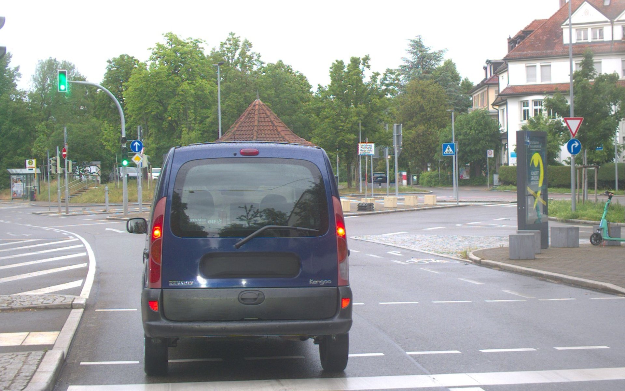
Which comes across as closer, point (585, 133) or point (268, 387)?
point (268, 387)

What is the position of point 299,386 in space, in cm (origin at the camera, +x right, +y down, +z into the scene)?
(-8, 145, 834)

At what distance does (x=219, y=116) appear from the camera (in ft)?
255

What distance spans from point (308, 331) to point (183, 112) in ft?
238

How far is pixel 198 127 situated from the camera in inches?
3080

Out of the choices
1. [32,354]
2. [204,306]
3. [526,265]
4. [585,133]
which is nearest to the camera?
[204,306]

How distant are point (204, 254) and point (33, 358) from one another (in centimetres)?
205

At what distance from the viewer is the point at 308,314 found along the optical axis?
317 inches

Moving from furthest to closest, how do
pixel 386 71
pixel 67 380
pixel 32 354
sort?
pixel 386 71 > pixel 32 354 > pixel 67 380

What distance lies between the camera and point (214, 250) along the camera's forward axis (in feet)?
26.3

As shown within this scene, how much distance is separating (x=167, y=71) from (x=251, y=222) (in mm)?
72344

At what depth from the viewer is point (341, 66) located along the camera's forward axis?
75521mm

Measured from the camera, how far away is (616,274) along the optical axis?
16936mm

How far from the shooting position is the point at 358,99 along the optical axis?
248 ft

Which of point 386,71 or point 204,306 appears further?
point 386,71

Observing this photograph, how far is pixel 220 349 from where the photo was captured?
807cm

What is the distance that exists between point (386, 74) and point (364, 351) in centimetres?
6582

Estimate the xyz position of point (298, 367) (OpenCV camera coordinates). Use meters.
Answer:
(-0.10, 1.36, 8.65)

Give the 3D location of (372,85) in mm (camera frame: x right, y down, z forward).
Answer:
(4247, -7186, 76009)

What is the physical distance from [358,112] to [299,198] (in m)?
67.9

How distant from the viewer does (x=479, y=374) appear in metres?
8.94

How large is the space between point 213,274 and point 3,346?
10.5 feet

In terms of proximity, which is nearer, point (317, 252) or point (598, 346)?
point (317, 252)
